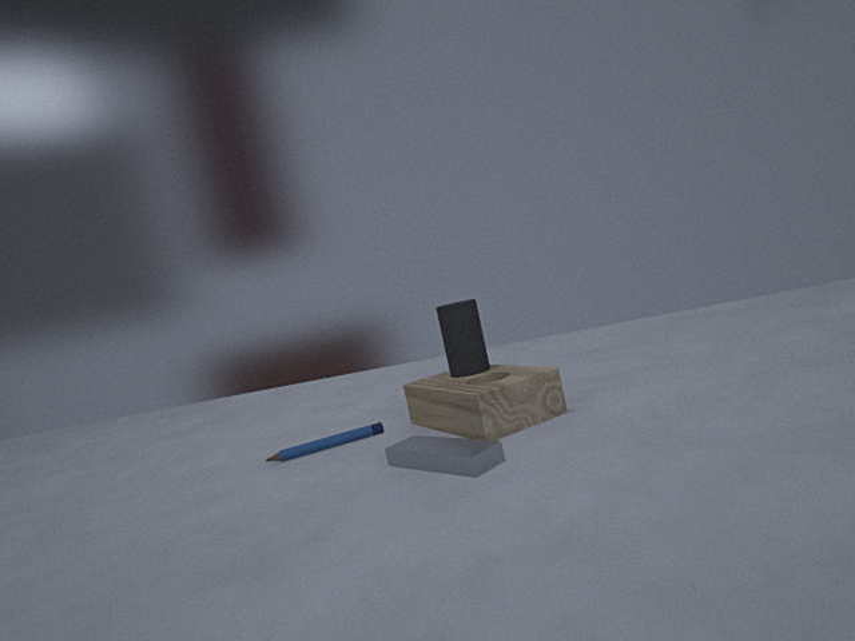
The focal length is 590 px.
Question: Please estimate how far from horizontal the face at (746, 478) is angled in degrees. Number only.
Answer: 0

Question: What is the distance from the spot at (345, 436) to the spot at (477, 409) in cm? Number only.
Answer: 12.5

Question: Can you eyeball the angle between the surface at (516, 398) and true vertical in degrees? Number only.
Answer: 0

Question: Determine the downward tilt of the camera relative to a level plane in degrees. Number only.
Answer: 4

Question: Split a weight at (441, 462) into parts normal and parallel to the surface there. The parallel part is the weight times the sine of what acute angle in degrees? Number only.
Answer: 90

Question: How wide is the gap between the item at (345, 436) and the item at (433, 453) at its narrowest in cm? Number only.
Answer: 7.4

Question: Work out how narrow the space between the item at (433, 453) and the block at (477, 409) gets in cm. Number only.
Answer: 2.3

